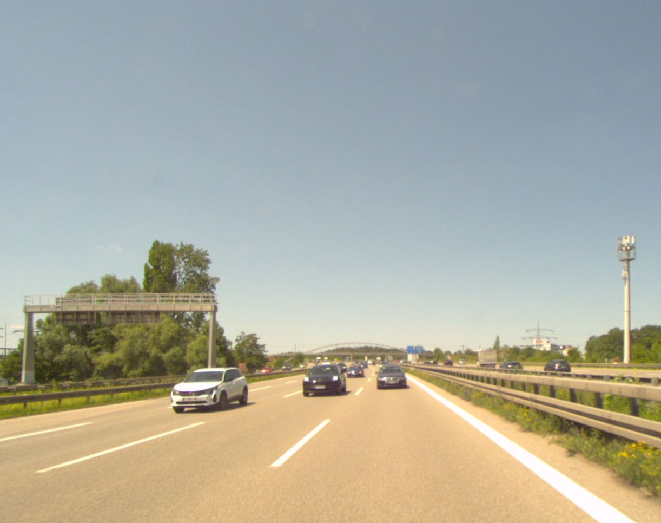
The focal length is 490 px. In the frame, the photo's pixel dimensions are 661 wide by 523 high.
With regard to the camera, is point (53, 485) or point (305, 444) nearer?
point (53, 485)

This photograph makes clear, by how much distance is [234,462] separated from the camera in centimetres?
861

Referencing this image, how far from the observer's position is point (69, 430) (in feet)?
49.1

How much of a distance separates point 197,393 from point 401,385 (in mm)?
13658

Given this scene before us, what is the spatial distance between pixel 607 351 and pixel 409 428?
6806 centimetres

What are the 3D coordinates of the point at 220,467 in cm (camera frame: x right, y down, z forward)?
(-186, 349, 817)

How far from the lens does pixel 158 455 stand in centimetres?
974

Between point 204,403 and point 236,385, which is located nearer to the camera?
point 204,403

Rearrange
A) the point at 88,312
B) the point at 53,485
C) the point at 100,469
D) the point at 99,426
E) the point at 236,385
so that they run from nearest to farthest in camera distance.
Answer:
1. the point at 53,485
2. the point at 100,469
3. the point at 99,426
4. the point at 236,385
5. the point at 88,312

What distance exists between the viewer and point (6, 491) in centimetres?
739

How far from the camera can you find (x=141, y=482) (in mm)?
7372

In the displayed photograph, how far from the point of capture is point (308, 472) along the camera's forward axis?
734 cm

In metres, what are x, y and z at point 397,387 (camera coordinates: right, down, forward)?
(4.01, 7.41, 28.21)

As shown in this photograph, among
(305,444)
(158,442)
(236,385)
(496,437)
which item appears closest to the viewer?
(496,437)

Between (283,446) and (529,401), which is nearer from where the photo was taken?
(283,446)

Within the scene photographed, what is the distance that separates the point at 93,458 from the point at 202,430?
3851 millimetres

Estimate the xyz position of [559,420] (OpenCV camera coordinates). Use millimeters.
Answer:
(4795, 3254, 9336)

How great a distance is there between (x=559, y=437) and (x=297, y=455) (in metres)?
5.11

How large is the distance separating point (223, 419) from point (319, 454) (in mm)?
8172

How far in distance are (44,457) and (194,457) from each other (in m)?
3.30

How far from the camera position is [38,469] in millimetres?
8929

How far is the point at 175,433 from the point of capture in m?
12.9

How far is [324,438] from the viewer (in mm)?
10958
